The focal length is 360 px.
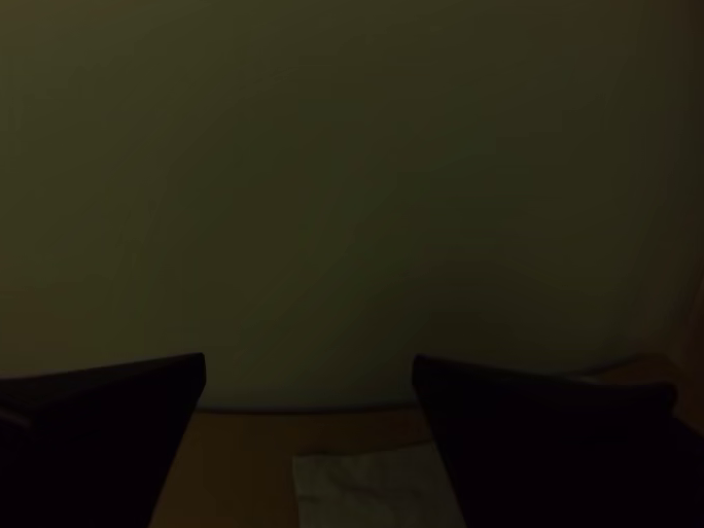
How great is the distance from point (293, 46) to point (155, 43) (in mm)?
127

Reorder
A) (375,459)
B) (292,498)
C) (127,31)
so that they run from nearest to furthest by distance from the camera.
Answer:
(127,31) → (292,498) → (375,459)

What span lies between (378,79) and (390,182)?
103 mm

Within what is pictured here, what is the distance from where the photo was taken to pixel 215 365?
1.317 feet

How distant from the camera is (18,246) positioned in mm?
275

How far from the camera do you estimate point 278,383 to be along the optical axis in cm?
43.1

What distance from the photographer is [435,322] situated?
0.439 m

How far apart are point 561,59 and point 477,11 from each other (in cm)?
13.2

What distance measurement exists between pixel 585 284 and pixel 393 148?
0.398 m

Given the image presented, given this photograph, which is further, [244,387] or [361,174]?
[244,387]

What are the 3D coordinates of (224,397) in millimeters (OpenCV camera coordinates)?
(-165, 178, 426)

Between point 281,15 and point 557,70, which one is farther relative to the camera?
point 557,70

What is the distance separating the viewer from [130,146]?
0.902ft

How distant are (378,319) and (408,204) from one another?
0.141 m

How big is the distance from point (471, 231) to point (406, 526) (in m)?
0.337

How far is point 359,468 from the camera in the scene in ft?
1.231

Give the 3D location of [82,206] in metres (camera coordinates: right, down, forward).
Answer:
(-0.271, -0.062, 0.284)

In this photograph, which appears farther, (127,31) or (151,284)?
(151,284)

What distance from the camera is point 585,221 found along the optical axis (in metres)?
0.435

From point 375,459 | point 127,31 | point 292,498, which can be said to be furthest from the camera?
point 375,459

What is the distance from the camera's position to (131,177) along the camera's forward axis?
0.942 ft

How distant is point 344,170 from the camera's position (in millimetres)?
334

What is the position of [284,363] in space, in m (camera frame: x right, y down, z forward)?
(-0.081, 0.123, 0.419)
